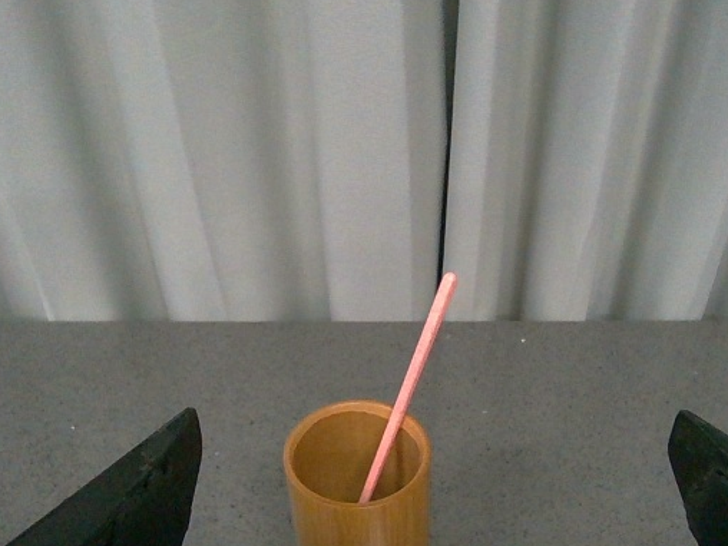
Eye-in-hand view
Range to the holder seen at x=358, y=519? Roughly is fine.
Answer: Close to 278 mm.
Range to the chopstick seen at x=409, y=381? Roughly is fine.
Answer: Close to 320 mm.
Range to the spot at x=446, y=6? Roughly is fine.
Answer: Close to 535 mm.
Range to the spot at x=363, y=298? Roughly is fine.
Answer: Close to 658 mm.
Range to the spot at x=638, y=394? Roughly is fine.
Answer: Close to 537 mm.
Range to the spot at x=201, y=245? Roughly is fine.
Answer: Close to 625 mm.
